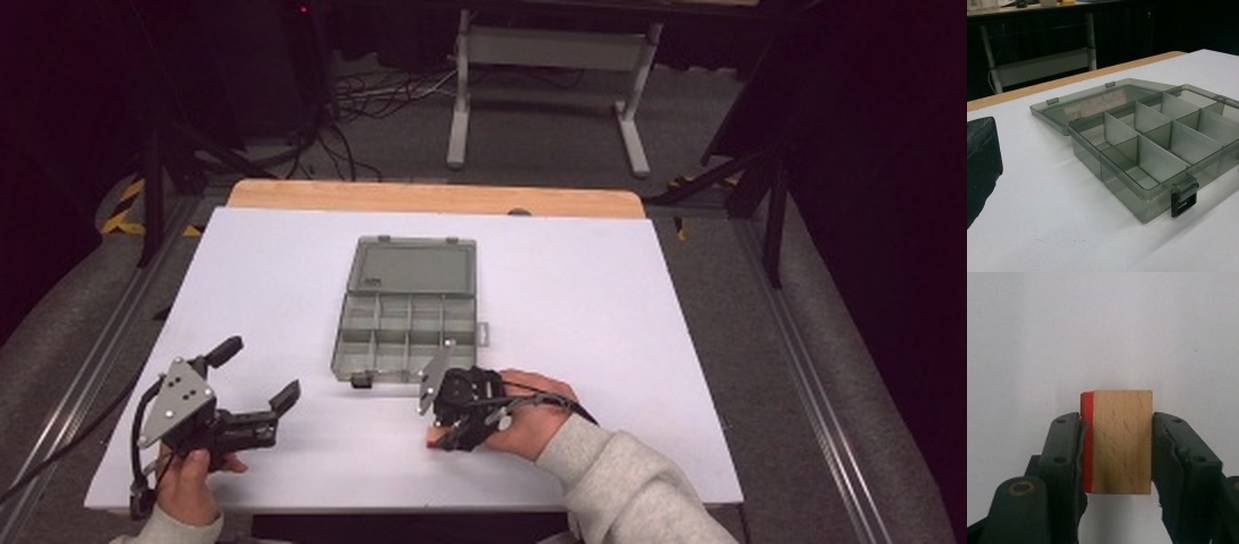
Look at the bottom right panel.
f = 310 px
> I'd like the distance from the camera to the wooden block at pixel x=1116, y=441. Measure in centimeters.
Depth: 9.2 centimeters.
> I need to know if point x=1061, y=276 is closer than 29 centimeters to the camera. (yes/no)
yes
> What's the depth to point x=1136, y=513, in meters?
0.128 meters.
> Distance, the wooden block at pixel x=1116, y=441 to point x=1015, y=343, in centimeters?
Around 7.4 centimeters.
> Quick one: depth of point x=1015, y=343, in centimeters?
Around 13.7 centimeters.
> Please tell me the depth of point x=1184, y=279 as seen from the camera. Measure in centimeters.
That's 14.0 centimeters.
